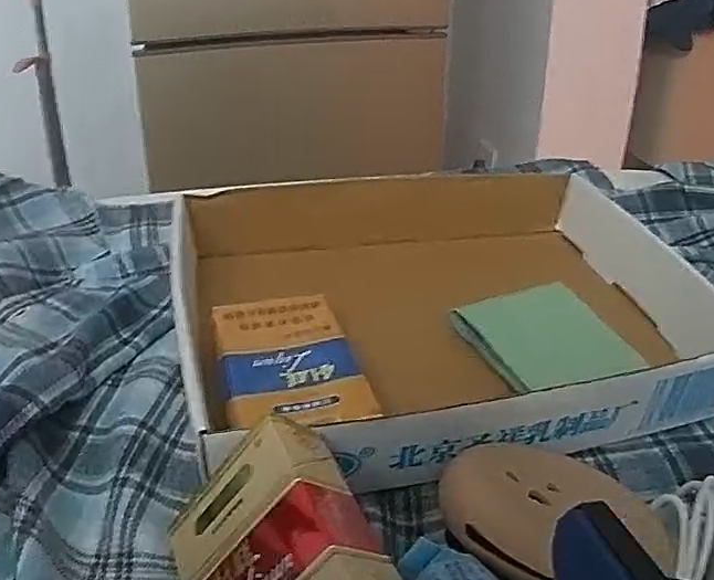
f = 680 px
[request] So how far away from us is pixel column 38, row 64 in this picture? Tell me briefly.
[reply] 108.3 centimetres.
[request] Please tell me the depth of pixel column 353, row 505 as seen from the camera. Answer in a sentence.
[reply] It's 17.7 centimetres away.
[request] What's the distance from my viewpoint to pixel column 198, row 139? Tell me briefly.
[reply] Estimated at 107.5 centimetres.
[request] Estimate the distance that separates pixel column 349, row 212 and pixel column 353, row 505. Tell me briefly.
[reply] Around 22.7 centimetres, point to point.
